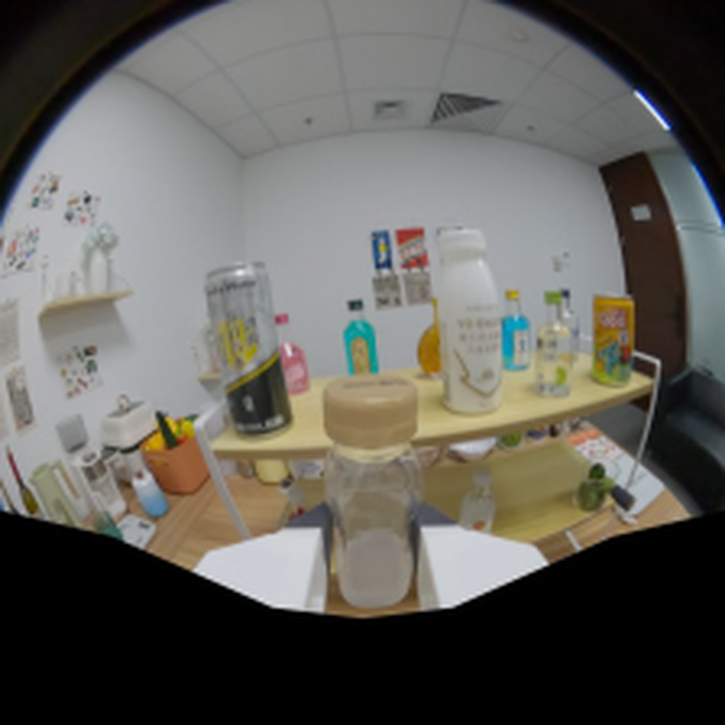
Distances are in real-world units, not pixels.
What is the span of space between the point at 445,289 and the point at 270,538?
7.76 inches

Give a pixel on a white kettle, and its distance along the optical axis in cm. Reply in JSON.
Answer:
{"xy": [127, 425], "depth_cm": 57.9}

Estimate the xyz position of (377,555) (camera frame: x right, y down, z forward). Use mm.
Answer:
(6, 79, 97)

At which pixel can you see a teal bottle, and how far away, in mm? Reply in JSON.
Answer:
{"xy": [360, 344], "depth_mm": 313}

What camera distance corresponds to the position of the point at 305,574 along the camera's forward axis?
0.205 ft

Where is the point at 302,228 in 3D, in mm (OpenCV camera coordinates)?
(-443, -1008, 1887)

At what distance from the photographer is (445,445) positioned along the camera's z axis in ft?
0.65

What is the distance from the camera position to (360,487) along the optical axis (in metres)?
0.09

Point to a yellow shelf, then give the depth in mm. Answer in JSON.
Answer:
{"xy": [503, 415], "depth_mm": 205}

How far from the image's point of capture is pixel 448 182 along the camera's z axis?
1753 mm

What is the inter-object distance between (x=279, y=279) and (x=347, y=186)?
2.888 ft

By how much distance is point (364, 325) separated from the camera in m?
0.32

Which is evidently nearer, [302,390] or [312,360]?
[302,390]

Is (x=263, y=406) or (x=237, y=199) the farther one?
(x=237, y=199)

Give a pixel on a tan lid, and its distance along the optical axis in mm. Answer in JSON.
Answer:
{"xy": [370, 409], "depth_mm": 87}

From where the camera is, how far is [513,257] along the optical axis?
1858 millimetres

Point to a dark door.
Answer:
(671, 276)

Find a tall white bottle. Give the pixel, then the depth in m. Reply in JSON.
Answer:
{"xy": [470, 338], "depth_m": 0.201}

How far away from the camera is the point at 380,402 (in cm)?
8.7

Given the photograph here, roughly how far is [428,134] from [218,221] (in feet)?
5.74

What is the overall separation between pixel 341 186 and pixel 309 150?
46.1 cm

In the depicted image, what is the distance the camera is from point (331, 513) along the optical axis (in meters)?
0.10

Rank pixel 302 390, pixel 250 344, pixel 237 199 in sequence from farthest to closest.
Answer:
pixel 237 199, pixel 302 390, pixel 250 344
